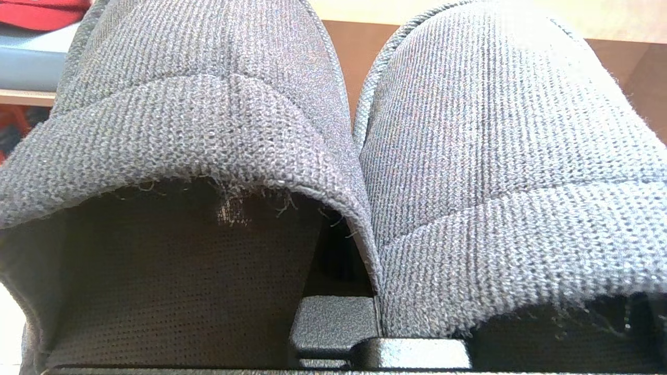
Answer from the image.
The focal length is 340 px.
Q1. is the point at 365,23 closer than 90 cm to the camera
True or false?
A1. True

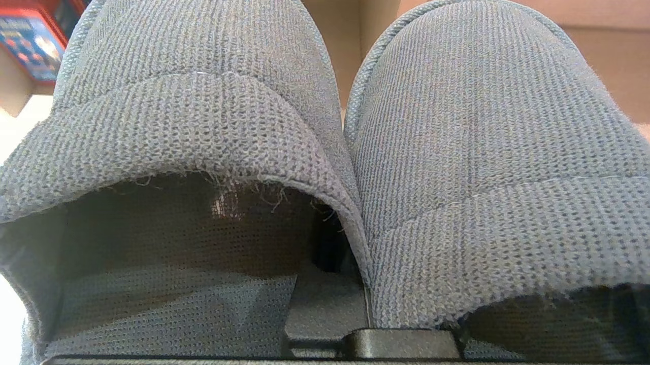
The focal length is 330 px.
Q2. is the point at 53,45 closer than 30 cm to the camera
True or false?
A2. False

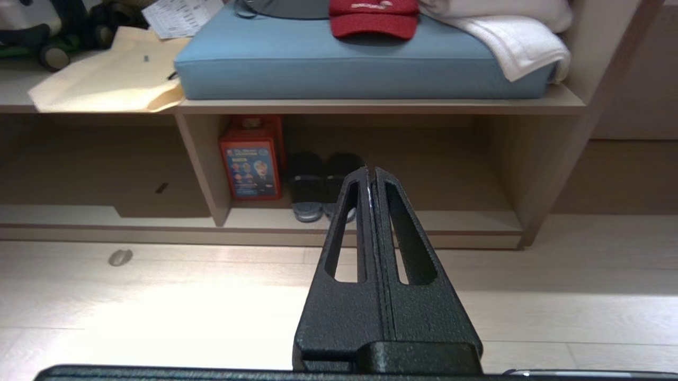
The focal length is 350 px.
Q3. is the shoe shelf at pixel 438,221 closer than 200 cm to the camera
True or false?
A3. True

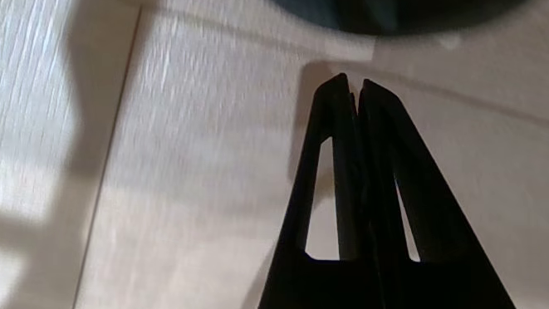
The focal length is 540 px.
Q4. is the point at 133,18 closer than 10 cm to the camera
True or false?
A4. False

